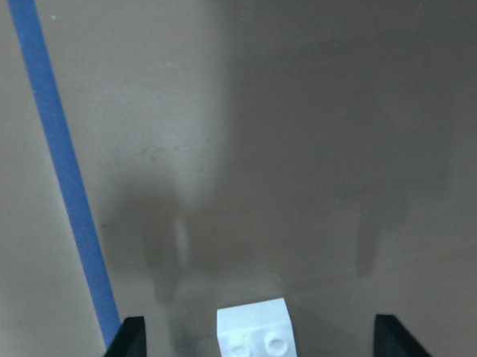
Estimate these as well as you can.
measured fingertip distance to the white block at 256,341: 9 mm
